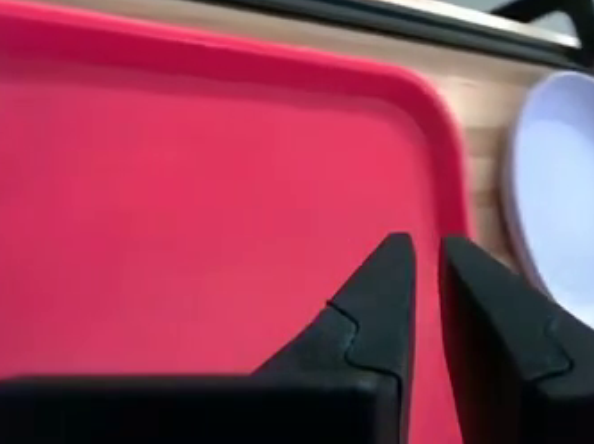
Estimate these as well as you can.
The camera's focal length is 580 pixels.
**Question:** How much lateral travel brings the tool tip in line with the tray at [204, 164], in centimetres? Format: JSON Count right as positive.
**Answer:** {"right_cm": -11.8}

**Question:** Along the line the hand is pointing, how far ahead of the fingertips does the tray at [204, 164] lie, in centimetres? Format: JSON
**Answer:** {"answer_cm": 23.2}

